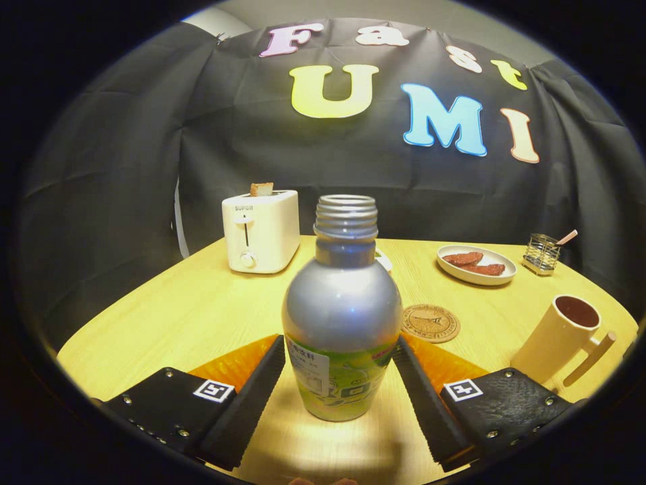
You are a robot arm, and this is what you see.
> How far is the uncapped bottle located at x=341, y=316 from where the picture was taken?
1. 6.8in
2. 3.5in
2
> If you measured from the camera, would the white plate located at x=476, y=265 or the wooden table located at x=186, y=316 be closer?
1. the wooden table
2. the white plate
1
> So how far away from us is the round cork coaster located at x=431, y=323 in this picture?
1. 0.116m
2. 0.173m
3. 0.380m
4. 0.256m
4
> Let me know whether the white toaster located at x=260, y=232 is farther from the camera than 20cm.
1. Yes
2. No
1
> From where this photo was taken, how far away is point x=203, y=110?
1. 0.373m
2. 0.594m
2
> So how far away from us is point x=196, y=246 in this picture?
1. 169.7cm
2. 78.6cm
2
